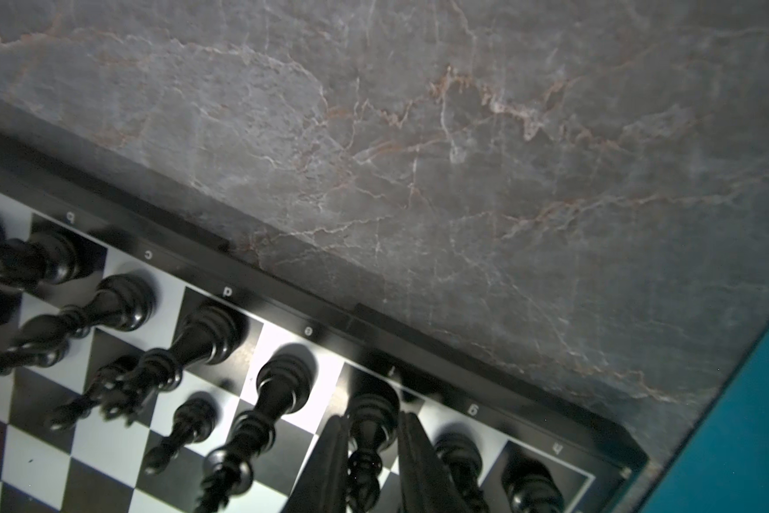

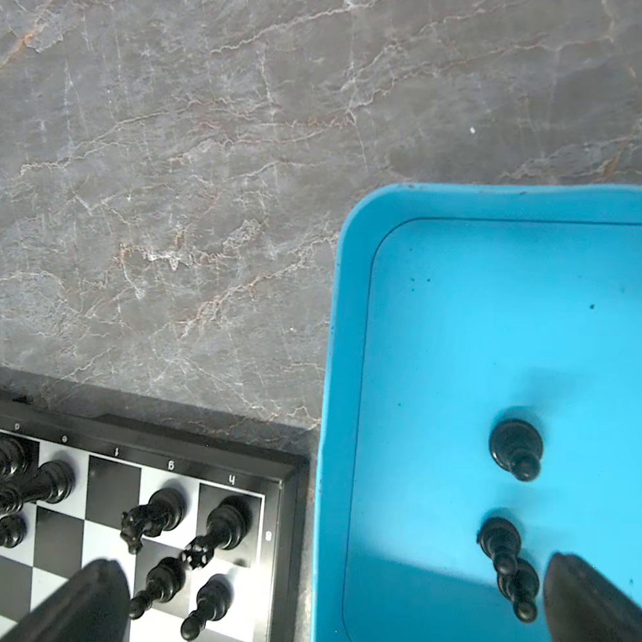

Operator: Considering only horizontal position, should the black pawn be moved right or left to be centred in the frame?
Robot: right
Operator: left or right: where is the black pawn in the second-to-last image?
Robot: left
